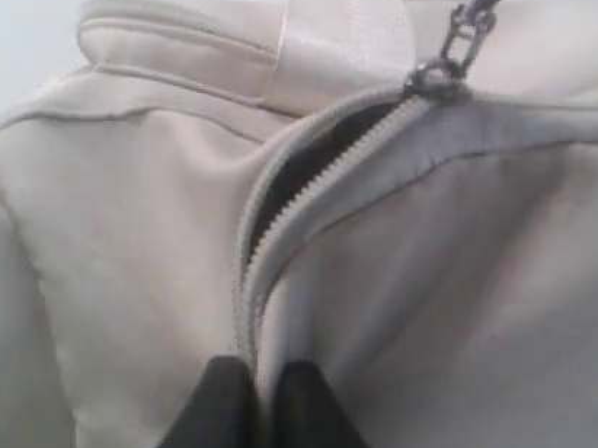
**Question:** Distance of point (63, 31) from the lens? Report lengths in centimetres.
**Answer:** Roughly 33.8 cm

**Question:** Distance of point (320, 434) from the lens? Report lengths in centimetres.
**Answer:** Roughly 9.2 cm

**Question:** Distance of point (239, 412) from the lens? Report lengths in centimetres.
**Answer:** Roughly 9.7 cm

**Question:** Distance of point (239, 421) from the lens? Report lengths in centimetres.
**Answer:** Roughly 9.5 cm

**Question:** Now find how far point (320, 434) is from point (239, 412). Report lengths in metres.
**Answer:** Roughly 0.012 m

